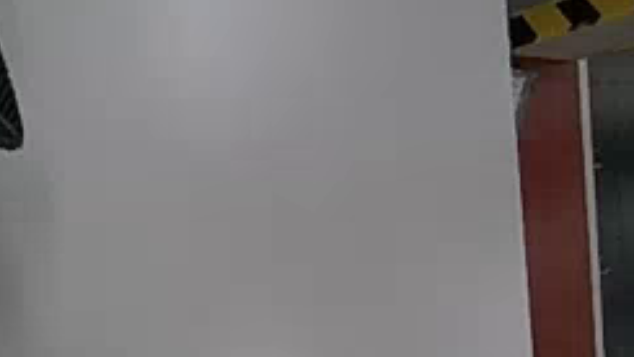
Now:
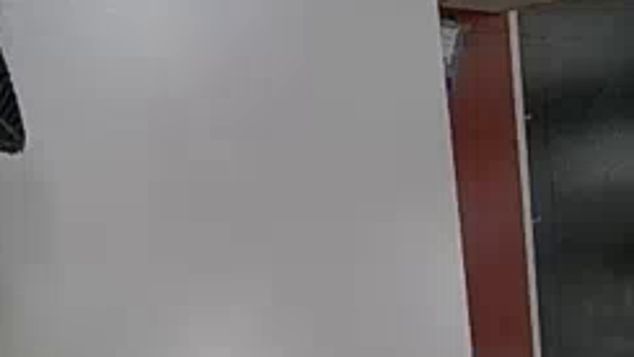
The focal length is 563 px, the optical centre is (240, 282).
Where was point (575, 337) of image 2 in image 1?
out of view
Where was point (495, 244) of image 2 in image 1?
[560, 295]
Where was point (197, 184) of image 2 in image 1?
[272, 250]
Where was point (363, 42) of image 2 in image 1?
[438, 108]
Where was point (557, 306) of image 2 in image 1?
out of view
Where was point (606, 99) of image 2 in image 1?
out of view
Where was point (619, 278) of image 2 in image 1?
out of view
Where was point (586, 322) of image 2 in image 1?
out of view
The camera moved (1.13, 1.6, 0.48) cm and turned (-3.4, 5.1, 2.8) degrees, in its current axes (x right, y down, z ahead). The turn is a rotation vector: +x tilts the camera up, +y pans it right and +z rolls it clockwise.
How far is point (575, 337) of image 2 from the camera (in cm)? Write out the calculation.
In image 1: out of view, so can't triangulate
Depth ≈ 340.1 cm
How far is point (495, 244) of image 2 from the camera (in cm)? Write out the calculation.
In image 1: (560, 295)
Lens distortion: small
With the camera's turn undone = (560, 295) rotated by (3.4, -5.1, -2.8) degrees = (497, 248)
Disparity in y = 248 − 244 = 4 px, too small to triangulate
Depth ≈ 255.7 cm
